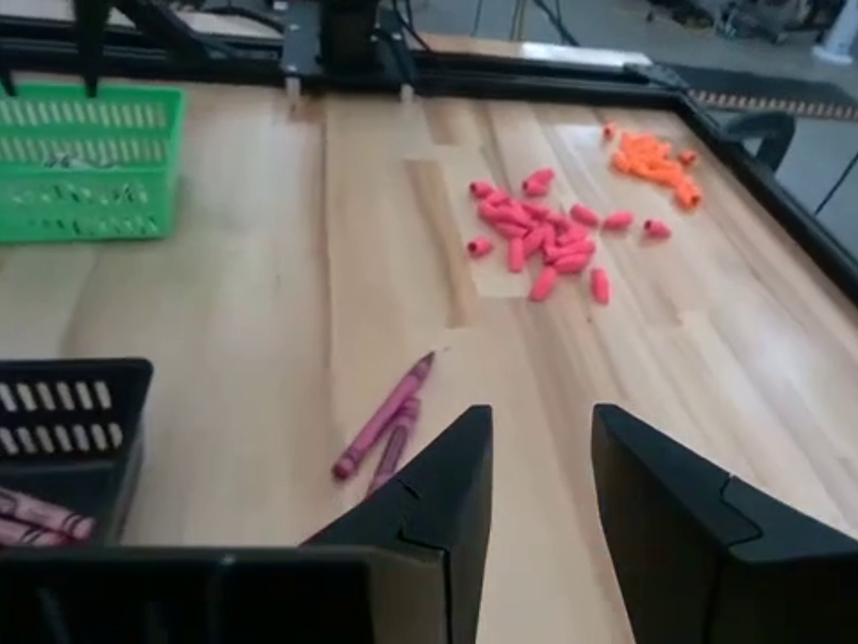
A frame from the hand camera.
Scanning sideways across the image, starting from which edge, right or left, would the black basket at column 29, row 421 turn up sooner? left
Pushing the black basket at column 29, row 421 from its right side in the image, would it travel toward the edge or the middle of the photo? the edge
